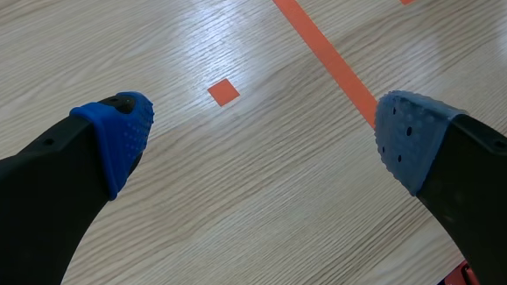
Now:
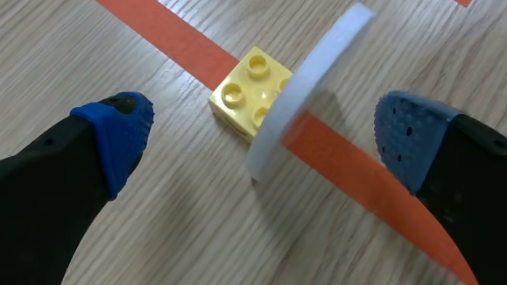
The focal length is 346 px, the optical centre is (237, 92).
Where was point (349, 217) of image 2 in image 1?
[316, 64]
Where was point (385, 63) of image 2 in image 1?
[357, 11]
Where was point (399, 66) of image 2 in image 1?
[364, 15]
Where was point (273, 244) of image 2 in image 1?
[278, 62]
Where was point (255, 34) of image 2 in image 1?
out of view
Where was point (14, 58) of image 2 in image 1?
out of view
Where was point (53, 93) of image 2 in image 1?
out of view
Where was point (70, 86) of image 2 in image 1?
out of view
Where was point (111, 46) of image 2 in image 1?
out of view
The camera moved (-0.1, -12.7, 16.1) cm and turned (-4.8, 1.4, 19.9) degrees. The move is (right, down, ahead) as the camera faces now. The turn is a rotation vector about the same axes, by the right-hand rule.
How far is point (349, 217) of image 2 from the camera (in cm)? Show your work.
Same point in image 1: (316, 64)
Lens distortion: small
With the camera's turn undone = (316, 64) rotated by (4.8, -1.4, -19.9) degrees = (289, 11)
Disparity in y = 11 − 217 = -206 px
Pixels from centre = 11 − 92 = -81 px
Depth = (focal length × move down − pixels from centre × move ahead) / disparity = (346 × (-12.7) − (-81) × 16.1) / (-206) = (-4394.2 − (-1304.1)) / (-206) = -3090.1 / (-206) = 15.0 cm
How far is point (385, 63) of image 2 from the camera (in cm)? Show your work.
Same point in image 1: (357, 11)
Lens distortion: small
With the camera's turn undone = (357, 11) rotated by (4.8, -1.4, -19.9) degrees = (311, -55)
Disparity in y = -55 − 63 = -118 px
Pixels from centre = -55 − 92 = -147 px
Depth = (focal length × move down − pixels from centre × move ahead) / disparity = (346 × (-12.7) − (-147) × 16.1) / (-118) = (-4394.2 − (-2366.7)) / (-118) = -2027.5 / (-118) = 17.2 cm
